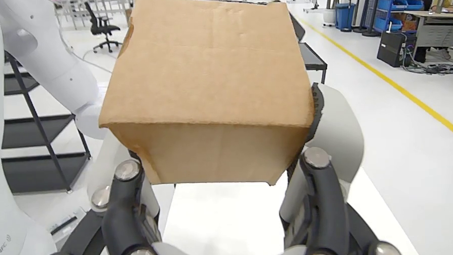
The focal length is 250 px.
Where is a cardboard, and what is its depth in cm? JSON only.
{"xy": [209, 96], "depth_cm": 9.2}
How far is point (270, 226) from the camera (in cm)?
61.0
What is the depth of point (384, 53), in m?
3.45
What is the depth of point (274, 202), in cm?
67.6
